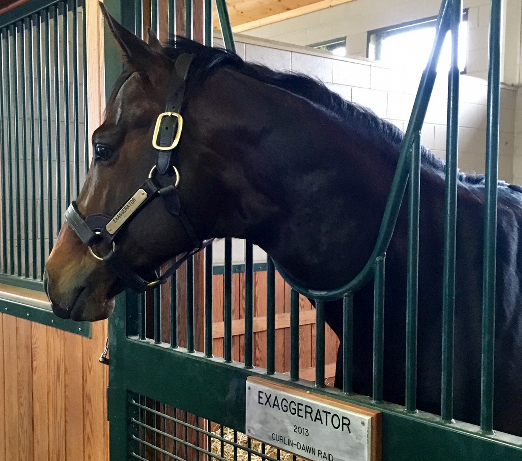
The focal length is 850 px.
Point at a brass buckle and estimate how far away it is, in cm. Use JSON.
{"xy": [158, 130], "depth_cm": 155.6}
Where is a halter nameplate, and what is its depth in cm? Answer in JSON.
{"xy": [126, 211], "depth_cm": 157.7}
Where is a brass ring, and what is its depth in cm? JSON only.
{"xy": [174, 171], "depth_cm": 155.1}
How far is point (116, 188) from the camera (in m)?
1.597
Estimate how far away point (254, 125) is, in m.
1.560
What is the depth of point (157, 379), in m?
1.891
